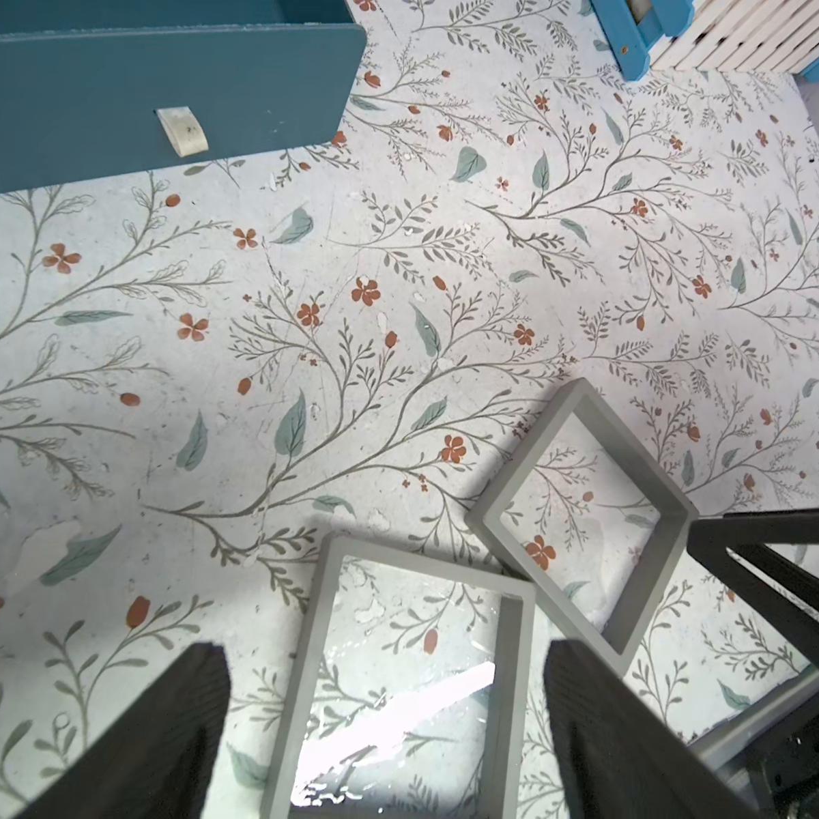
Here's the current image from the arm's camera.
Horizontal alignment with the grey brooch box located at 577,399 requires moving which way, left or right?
right
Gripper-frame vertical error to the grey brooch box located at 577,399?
down 3.2 centimeters
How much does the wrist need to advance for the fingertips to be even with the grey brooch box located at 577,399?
approx. 18.1 centimeters
